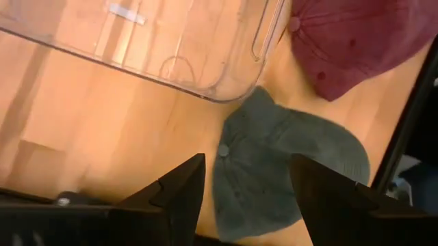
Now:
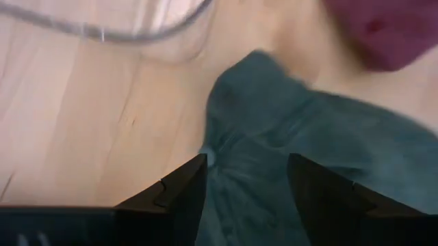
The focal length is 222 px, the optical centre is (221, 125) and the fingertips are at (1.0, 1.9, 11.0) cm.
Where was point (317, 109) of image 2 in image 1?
[291, 122]
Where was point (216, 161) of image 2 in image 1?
[229, 152]
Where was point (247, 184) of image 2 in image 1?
[247, 169]
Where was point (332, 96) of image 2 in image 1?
[298, 113]
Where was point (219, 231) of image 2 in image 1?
[233, 195]
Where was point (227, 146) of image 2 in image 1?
[235, 144]
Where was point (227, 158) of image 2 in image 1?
[235, 151]
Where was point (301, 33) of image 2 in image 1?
[281, 74]
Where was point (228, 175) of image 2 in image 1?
[235, 161]
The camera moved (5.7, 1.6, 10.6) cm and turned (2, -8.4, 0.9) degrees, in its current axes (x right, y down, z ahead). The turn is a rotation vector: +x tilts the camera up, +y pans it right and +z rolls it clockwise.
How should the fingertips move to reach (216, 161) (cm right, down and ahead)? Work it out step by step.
Match in image 1: (229, 152)
Lens distortion: small
Without the rotation = (229, 152) rotated by (-2, 8.4, -0.9) degrees = (263, 160)
Disparity in x = 263 − 216 = 47 px
Pixels from centre = 263 − 221 = 42 px
Depth = (focal length × move right − pixels from centre × move ahead) / disparity = (222 × 5.7 − 42 × 10.6) / 47 = (1265.4 − 445.2) / 47 = 820.2 / 47 = 17.5 cm
Right of the camera = (x − centre x) × depth / focal length = (216 − 221) × 17.5 / 222 = -0.4 cm
Down from the camera = (y − centre y) × depth / focal length = (161 − 125) × 17.5 / 222 = 2.8 cm
Offset = (right, down, depth) − fingertips = (-0.4, 2.8, 17.5) − (1.0, 1.9, 11.0) = (-1.4, 0.9, 6.5) cm
Between the fingers? no
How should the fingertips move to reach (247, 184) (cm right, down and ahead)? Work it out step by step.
Match in image 1: (247, 169)
Lens distortion: small
Without the rotation = (247, 169) rotated by (-2, 8.4, -0.9) degrees = (282, 178)
Disparity in x = 282 − 247 = 35 px
Pixels from centre = 282 − 221 = 61 px
Depth = (focal length × move right − pixels from centre × move ahead) / disparity = (222 × 5.7 − 61 × 10.6) / 35 = (1265.4 − 646.6) / 35 = 618.8 / 35 = 17.7 cm
Right of the camera = (x − centre x) × depth / focal length = (247 − 221) × 17.7 / 222 = 2.1 cm
Down from the camera = (y − centre y) × depth / focal length = (184 − 125) × 17.7 / 222 = 4.7 cm
Offset = (right, down, depth) − fingertips = (2.1, 4.7, 17.7) − (1.0, 1.9, 11.0) = (1.1, 2.8, 6.7) cm
Between the fingers? no
